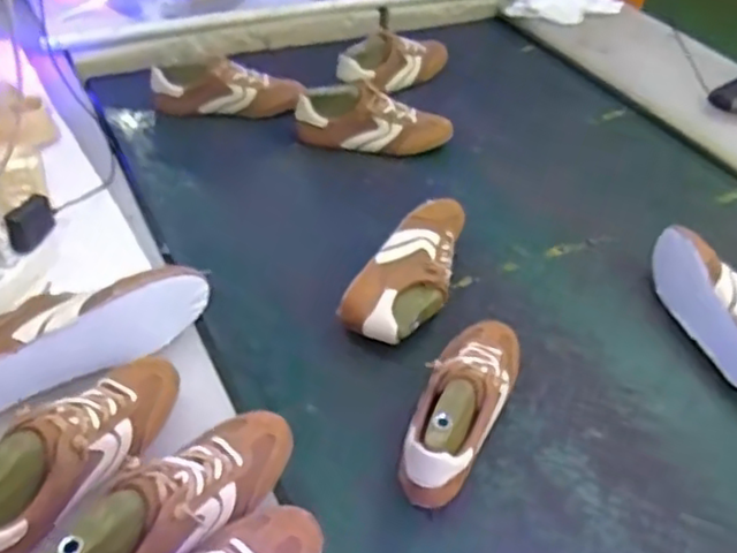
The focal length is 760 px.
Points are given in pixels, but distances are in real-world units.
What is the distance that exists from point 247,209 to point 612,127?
668mm

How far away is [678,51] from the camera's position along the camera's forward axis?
1.333 metres

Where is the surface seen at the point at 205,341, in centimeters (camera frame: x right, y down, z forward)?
(-17.4, 6.9, 80.6)

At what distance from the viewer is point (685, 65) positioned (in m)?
1.308

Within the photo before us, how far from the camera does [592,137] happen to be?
1.268 metres

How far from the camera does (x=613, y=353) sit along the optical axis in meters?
0.865

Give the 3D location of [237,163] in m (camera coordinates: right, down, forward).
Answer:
(-0.193, -0.168, 1.117)

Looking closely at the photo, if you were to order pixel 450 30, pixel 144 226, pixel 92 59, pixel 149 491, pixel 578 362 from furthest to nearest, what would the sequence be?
pixel 450 30, pixel 92 59, pixel 144 226, pixel 578 362, pixel 149 491

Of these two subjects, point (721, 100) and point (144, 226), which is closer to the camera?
point (144, 226)

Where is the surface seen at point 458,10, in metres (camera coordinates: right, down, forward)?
(0.186, -0.546, 1.553)

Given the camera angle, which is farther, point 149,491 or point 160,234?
point 160,234

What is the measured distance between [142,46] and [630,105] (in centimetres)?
86.1

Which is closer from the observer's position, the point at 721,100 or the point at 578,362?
the point at 578,362

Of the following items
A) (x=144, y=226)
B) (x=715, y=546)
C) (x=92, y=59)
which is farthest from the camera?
(x=92, y=59)

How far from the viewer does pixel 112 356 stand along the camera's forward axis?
2.371 ft

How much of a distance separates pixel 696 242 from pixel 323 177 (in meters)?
0.507

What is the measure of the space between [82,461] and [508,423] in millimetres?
414

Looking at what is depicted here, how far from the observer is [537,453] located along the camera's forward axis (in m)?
0.757

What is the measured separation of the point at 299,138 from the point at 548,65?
56.6 cm

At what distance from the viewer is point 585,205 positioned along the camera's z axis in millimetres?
1098

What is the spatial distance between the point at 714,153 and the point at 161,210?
88.4cm

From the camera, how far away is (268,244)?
0.978 meters

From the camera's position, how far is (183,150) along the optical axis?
115.3 centimetres
